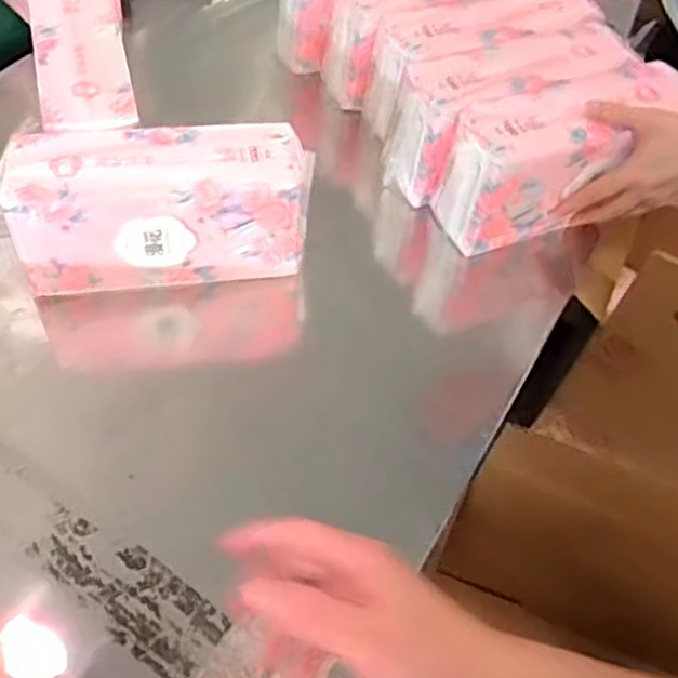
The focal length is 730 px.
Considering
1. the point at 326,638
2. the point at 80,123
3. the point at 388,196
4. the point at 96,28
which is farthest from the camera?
the point at 388,196

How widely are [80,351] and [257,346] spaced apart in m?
0.185

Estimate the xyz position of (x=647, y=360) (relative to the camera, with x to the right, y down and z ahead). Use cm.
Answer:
(33.5, 2.3, 82.2)

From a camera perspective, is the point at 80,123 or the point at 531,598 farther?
the point at 531,598

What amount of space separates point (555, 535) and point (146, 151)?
505mm

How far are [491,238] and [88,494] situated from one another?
453 millimetres

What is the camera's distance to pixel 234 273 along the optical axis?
70.8 centimetres

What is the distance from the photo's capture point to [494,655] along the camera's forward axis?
35.0cm

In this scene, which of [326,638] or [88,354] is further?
[88,354]

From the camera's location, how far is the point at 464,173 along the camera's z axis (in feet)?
2.339

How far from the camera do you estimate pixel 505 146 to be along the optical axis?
0.674m

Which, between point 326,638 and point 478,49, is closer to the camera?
point 326,638

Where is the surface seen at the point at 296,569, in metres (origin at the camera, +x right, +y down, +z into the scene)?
(-0.022, 0.118, 0.382)

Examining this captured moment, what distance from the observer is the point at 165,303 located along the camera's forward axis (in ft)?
2.386

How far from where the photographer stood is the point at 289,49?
2.932ft

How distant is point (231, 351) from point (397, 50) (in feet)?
1.197

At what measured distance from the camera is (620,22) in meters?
0.895

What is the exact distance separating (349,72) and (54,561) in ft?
1.997

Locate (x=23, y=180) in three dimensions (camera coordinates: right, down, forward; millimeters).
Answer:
(-265, -133, 597)

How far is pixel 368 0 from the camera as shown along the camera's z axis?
80.6 cm

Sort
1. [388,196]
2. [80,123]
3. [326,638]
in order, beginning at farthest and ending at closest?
[388,196] → [80,123] → [326,638]

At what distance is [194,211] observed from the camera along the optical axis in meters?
0.632

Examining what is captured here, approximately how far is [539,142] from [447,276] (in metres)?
0.177
